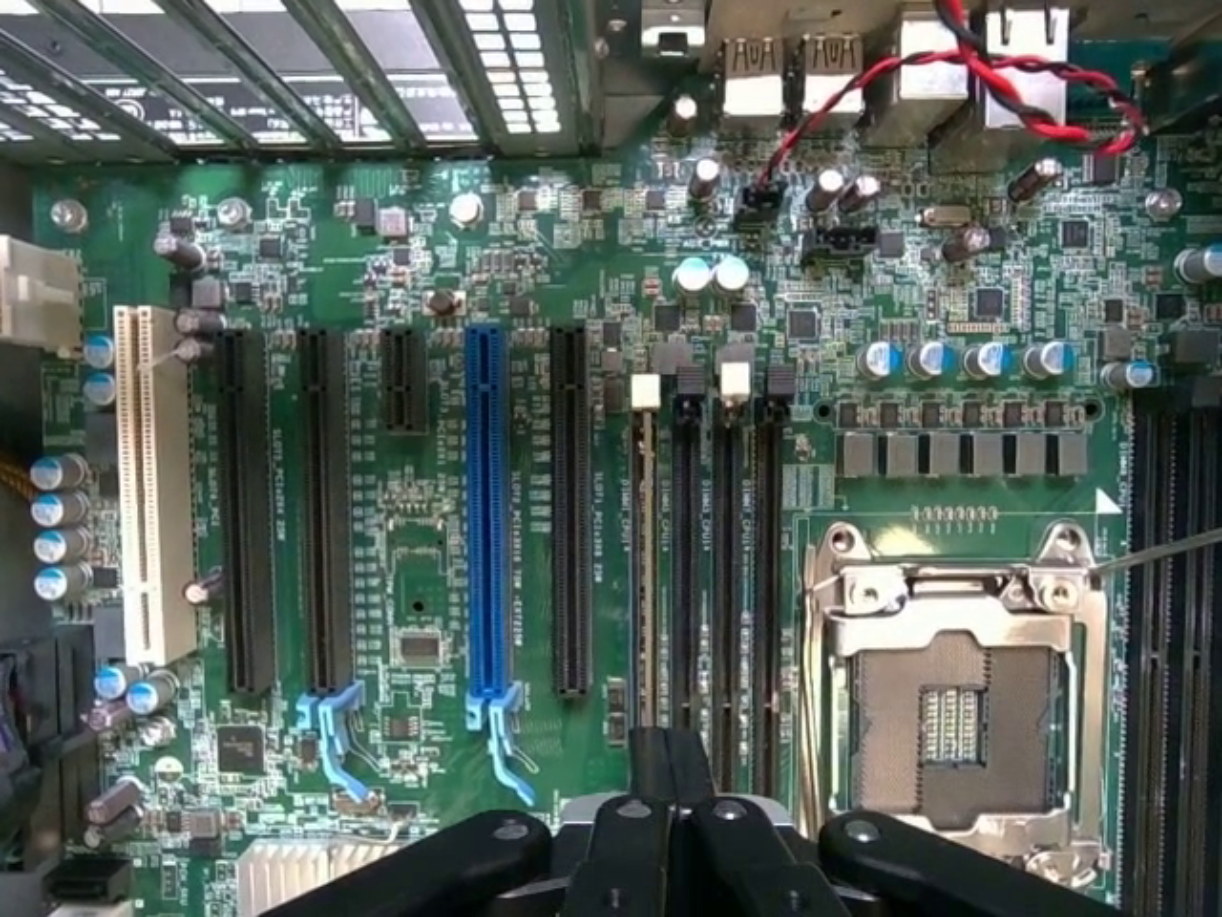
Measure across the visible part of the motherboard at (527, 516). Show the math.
Physical size ≈ 27.1 cm
Edges: (48, 525), (1129, 506)
Apparent size = √((1129 − 48)² + (525 − 506)²) = 1081 px
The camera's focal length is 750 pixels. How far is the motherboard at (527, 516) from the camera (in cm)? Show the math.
Distance from the camera = focal length × physical size ÷ apparent size = 750 × 27.1 ÷ 1081 = 18.8 cm
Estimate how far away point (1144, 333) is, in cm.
18.6
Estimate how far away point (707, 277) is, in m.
0.180
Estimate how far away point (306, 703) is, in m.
0.181
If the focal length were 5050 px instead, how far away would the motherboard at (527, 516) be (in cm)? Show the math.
Distance from the camera = focal length × physical size ÷ apparent size = 5050 × 27.1 ÷ 1081 = 126.6 cm
